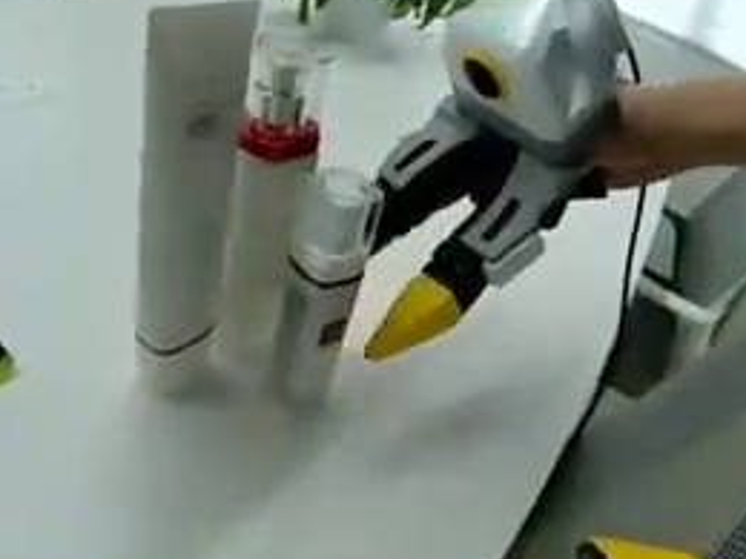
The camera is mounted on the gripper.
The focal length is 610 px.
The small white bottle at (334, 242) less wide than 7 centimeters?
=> yes
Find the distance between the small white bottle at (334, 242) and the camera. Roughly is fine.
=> I'd say 25 centimeters.
